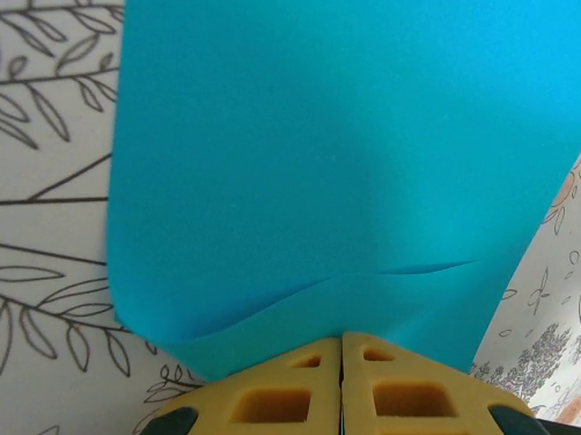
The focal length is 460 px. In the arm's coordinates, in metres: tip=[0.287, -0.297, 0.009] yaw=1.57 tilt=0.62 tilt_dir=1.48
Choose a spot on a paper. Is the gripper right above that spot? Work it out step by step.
Paper: pixel (325, 66)
Going straight down, the gripper lands at: (336, 352)
Gap right in the image ≈ -0.001 m
Gap up in the image ≈ 0.059 m
Image right, in the arm's axes = (cos(yaw), sin(yaw)) = (cos(1.57), sin(1.57)) = (0.001, 1.000)
Image up, in the arm's axes = (-sin(yaw), cos(yaw)) = (-1.000, 0.001)
Move = gap right × image right + gap up × image up = -0.001 × (0.001, 1.000) + 0.059 × (-1.000, 0.001) = (-0.059, -0.001) m
New position = tip + move = (0.287, -0.297) + (-0.059, -0.001) = (0.228, -0.298) m
Distance to move = √((-0.059)² + (-0.001)²) = 0.059 m
Lined up (within 0.02 m)? 0.059 ≥ 0.02, so no
